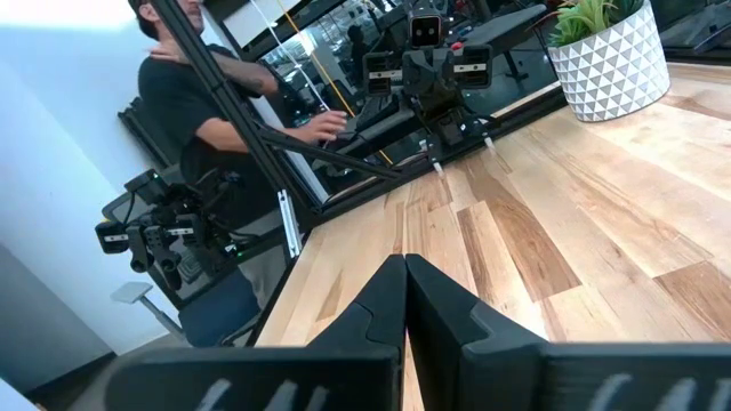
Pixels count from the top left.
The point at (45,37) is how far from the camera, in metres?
around 2.66 m
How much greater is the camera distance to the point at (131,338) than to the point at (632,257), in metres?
around 2.95 m
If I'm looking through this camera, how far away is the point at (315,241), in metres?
around 0.74 m
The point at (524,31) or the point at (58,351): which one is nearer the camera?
the point at (524,31)
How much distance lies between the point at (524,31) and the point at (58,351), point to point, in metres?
around 4.25 m
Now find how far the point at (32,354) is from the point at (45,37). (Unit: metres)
around 2.63 m
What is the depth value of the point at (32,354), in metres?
around 3.18 m
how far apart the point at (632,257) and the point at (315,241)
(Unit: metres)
around 0.55 m
